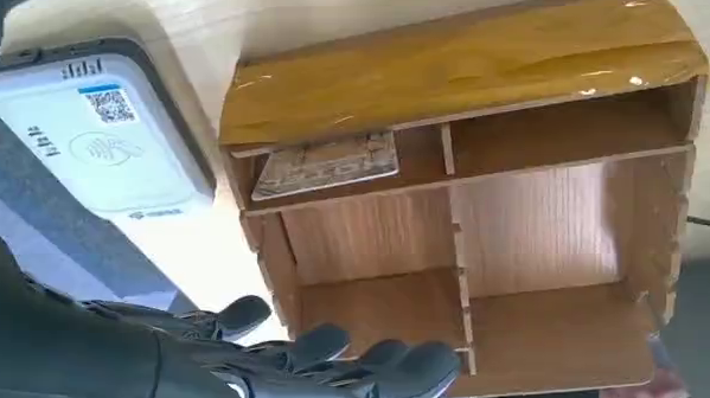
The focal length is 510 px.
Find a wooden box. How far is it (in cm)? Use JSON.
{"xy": [499, 252], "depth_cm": 29.9}
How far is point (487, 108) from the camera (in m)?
0.208
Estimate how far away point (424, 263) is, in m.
0.307
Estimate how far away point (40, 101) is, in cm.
26.0
